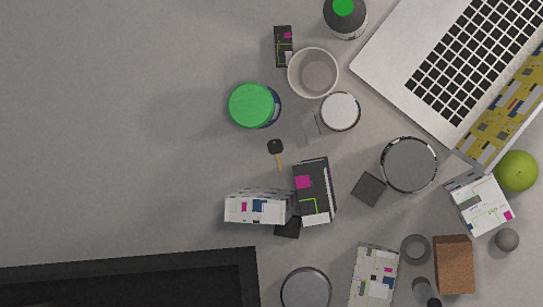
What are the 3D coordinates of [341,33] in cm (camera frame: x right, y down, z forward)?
(10.7, -18.4, 128.1)

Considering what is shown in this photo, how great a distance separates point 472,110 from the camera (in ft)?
4.484

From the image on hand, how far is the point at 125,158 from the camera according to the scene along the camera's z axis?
4.769 feet

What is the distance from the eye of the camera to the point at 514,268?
4.528ft

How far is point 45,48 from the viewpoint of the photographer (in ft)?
4.800

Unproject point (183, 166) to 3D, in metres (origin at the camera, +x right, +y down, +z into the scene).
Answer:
(-0.148, 0.021, 1.442)

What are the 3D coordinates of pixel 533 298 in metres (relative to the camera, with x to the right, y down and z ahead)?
(0.438, 0.244, 1.378)

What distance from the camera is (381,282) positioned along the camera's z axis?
135.3 cm

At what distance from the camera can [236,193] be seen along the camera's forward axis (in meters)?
1.316

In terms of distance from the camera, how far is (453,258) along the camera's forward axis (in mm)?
1301

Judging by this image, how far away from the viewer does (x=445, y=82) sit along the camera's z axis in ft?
4.492

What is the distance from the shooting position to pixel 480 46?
1.360 metres

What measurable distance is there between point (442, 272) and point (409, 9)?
0.432 m
